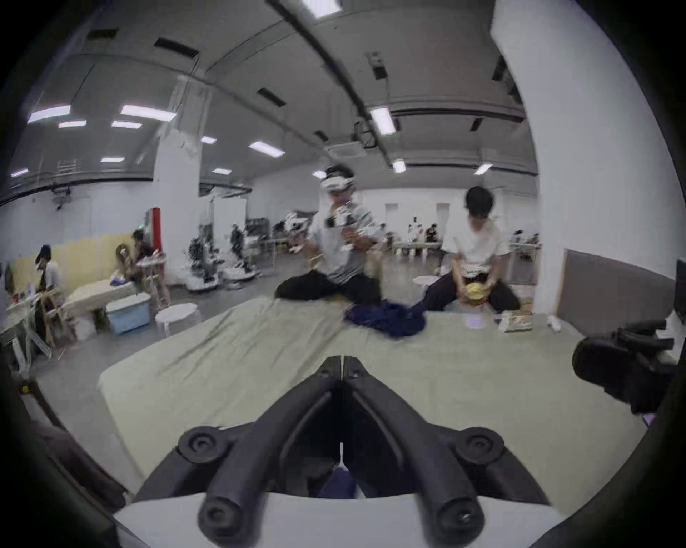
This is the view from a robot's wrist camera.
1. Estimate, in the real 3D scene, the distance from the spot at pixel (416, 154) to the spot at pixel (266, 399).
Around 10.39 m
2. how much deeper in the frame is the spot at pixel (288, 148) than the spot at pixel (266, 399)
Around 7.69 m
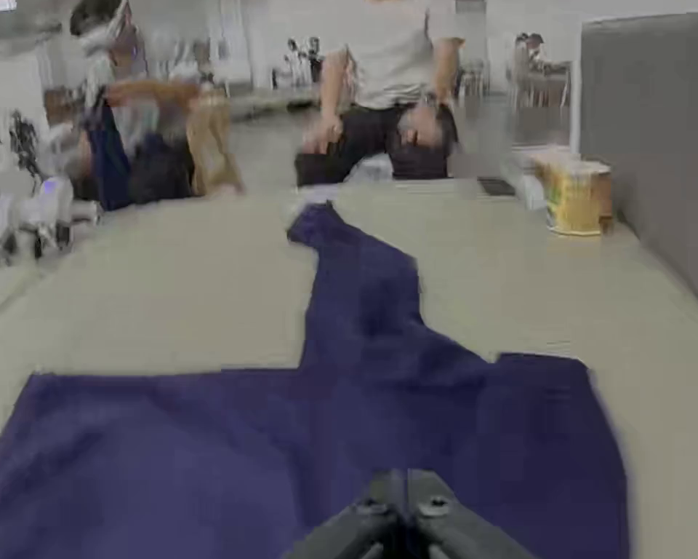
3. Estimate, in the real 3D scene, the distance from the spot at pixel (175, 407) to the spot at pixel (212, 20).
Around 10.44 m
